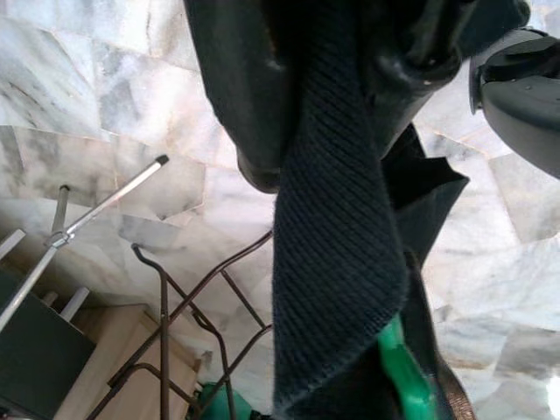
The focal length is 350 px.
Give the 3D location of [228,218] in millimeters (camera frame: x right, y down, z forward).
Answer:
(-164, 2, 1124)

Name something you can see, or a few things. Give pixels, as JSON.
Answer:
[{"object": "cloth", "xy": [338, 220]}]

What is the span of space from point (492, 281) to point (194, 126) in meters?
1.022

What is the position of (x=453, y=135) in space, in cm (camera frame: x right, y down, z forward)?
(41.4, -19.7, 82.2)

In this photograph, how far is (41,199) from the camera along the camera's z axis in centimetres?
119.4

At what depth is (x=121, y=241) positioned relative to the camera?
1.285 meters

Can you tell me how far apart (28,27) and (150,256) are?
2.595 feet

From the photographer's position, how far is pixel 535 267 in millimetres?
1035

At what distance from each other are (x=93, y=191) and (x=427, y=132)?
3.328ft

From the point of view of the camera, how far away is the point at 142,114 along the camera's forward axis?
3.003ft

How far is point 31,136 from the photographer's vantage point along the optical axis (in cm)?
101.9

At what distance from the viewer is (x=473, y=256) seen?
1050 mm

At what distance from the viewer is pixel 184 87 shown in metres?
0.852

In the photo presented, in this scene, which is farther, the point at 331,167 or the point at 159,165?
the point at 159,165

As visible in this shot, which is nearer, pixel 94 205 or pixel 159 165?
pixel 159 165

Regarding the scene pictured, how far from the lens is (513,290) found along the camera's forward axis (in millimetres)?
1113

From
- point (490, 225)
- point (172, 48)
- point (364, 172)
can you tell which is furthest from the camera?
point (490, 225)

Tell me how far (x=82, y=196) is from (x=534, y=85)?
123.0 cm
